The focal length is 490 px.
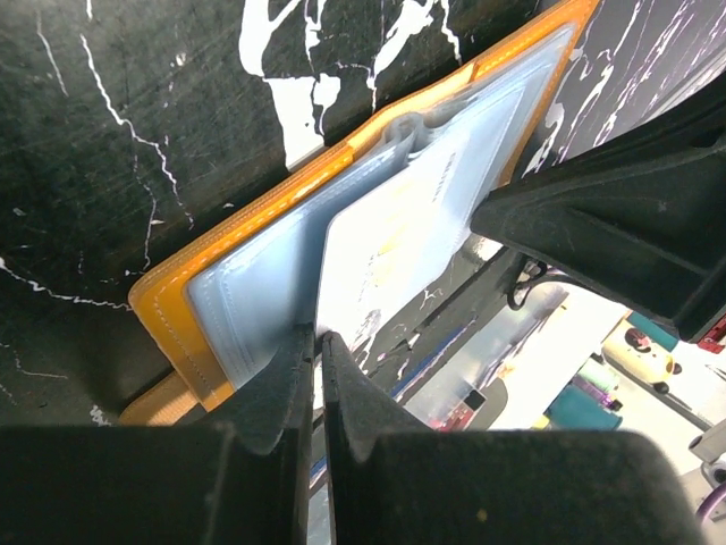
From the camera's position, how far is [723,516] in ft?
2.47

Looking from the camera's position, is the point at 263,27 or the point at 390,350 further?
the point at 390,350

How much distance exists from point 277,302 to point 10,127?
2.91 inches

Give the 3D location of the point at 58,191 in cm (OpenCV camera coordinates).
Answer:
(-4.5, -1.2, 6.9)

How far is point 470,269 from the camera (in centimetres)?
28.9

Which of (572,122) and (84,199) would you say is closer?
(84,199)

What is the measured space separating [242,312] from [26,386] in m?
0.05

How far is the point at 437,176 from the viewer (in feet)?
0.48

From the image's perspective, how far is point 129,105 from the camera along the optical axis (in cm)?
7.0

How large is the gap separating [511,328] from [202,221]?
23.94 inches

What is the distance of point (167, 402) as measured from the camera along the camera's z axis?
122 millimetres

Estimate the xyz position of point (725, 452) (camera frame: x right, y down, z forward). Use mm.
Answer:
(546, 272, 776)

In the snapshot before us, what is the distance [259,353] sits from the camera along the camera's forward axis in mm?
133

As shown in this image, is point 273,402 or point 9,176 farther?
point 273,402

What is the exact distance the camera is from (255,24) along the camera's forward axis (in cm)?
7.8

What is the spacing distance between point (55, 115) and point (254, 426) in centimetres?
5.2

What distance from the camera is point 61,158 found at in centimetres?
6.7
